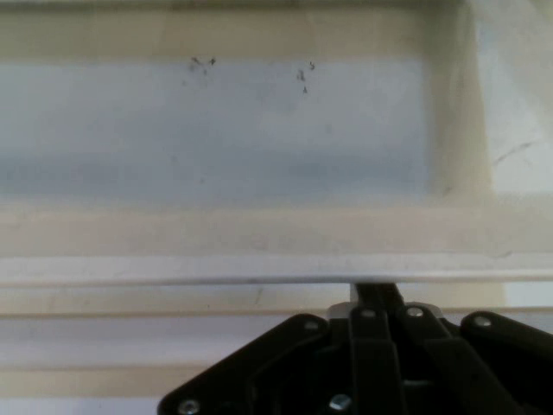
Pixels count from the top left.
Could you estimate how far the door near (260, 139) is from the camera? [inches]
13.3 inches
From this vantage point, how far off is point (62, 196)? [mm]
323 millimetres
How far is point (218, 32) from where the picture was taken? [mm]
367 millimetres
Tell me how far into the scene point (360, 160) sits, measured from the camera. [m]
0.331 metres
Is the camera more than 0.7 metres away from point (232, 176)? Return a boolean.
False
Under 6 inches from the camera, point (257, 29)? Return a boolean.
False
